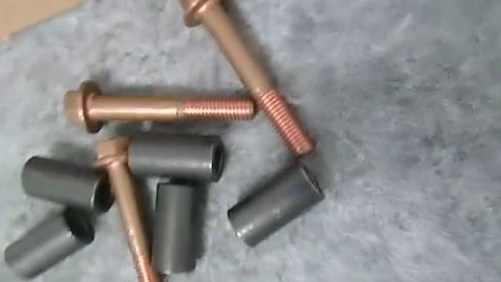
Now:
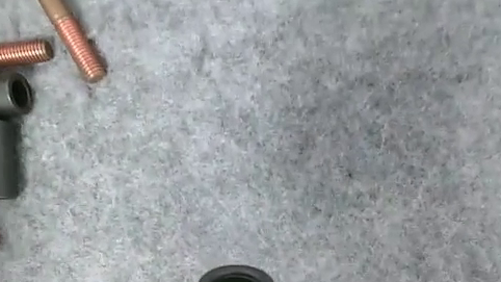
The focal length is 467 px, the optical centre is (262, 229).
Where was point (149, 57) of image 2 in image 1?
[368, 134]
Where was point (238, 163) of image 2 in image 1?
[456, 272]
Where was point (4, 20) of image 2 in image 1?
[204, 65]
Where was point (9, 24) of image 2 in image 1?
[209, 71]
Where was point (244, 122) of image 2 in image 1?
[471, 226]
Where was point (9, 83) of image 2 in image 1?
[212, 150]
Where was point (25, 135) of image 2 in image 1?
[210, 200]
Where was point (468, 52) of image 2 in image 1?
out of view
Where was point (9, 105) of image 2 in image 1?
[209, 175]
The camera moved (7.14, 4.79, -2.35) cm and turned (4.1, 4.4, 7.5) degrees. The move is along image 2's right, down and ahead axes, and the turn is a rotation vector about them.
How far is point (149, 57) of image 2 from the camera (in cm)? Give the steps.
Match in image 1: (368, 134)
Lens distortion: small
Corrected for the turn = (368, 134) rotated by (-4.1, -4.4, -7.5) degrees = (319, 159)
Shift in x = 319 − 149 = 170 px
Pixels from centre = 319 − 262 = 57 px
Depth = (focal length × move right − pixels from centre × move ahead) ÷ shift = (467 × 7.14 − 57 × (-2.35)) ÷ 170 = (3334.38 − (-133.95)) ÷ 170 = 3468.33 ÷ 170 = 20.4 cm
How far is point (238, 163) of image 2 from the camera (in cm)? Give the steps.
Match in image 1: (456, 272)
Lens distortion: small
Corrected for the turn = (456, 272) rotated by (-4.1, -4.4, -7.5) degrees = (422, 281)
Shift in x = 422 − 238 = 184 px
Pixels from centre = 422 − 262 = 160 px
Depth = (focal length × move right − pixels from centre × move ahead) ÷ shift = (467 × 7.14 − 160 × (-2.35)) ÷ 184 = (3334.38 − (-376)) ÷ 184 = 3710.38 ÷ 184 = 20.2 cm
